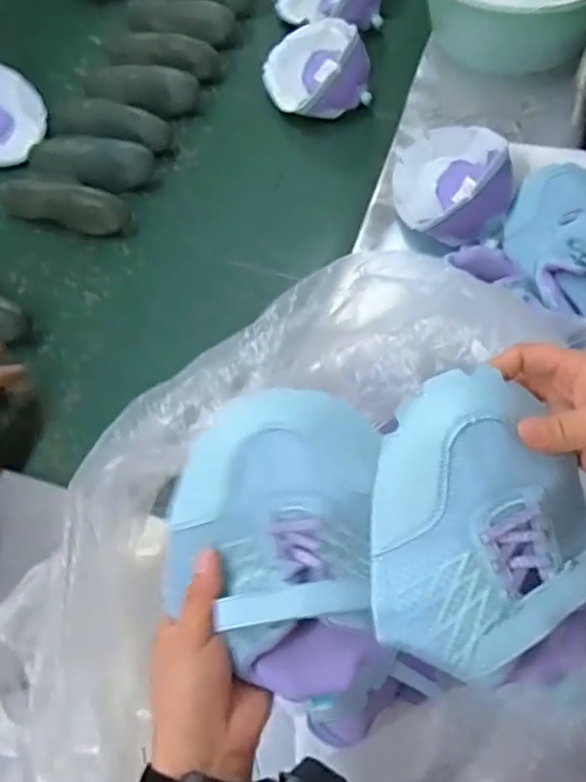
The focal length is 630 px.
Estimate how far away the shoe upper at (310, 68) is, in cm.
91.4
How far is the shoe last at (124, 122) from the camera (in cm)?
88.8
